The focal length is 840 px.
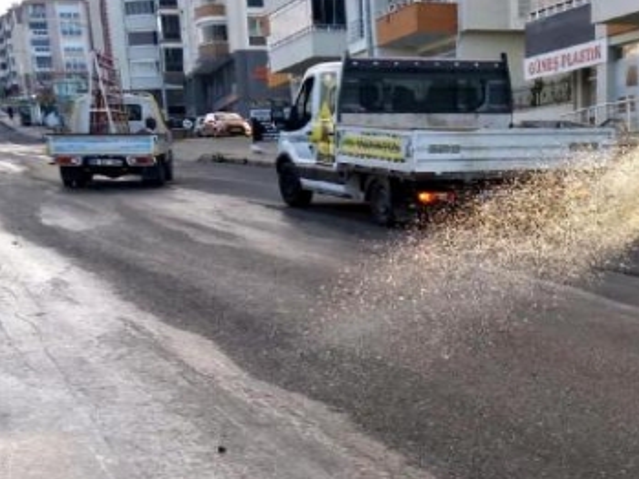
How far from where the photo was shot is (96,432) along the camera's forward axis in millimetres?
4333

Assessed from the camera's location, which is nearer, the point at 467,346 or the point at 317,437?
the point at 317,437

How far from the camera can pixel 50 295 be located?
775 centimetres

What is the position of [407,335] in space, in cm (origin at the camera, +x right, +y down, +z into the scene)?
(62, 67, 585)

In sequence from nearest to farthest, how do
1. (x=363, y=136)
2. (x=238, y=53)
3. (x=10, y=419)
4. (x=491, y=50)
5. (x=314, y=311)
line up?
(x=10, y=419) < (x=314, y=311) < (x=363, y=136) < (x=491, y=50) < (x=238, y=53)

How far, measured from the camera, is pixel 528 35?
31.2 metres

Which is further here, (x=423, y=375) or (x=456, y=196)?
(x=456, y=196)

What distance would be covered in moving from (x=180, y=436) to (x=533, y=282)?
4.18 meters

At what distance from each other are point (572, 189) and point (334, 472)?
308 inches

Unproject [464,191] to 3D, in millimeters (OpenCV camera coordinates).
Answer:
(1812, -607, 10450)

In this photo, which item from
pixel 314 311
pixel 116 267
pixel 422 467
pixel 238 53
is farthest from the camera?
pixel 238 53

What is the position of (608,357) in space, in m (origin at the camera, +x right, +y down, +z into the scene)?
(1.82, 0.74, 5.20)

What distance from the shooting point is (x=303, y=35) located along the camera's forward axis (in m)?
44.8

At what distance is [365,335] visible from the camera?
591 centimetres

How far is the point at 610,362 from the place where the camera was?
5091 millimetres

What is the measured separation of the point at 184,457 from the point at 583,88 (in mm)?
28307

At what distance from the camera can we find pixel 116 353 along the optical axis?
576 centimetres

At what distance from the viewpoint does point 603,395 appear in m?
4.52

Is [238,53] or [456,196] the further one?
[238,53]

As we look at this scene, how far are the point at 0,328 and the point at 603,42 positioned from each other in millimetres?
24857

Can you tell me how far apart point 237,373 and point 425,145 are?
18.4 ft

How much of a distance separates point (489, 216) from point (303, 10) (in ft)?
118

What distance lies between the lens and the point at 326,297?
7.20 meters
